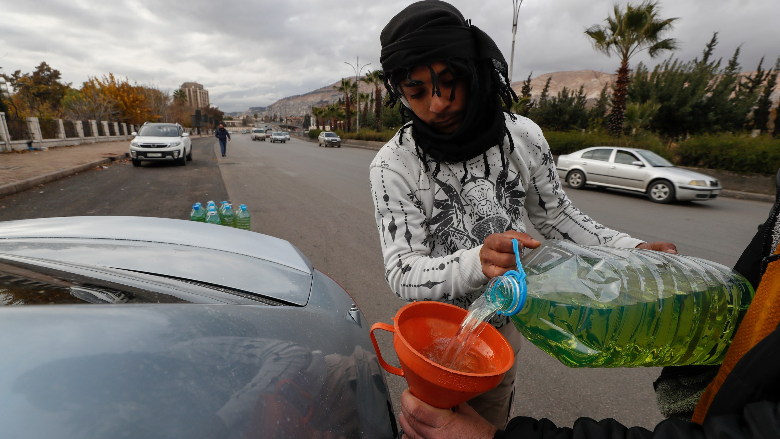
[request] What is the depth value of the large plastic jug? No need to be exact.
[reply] approximately 25 inches
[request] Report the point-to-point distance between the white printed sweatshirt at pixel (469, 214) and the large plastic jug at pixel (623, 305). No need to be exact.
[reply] approximately 11 inches
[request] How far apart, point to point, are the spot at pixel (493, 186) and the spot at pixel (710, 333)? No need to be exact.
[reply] approximately 15 inches
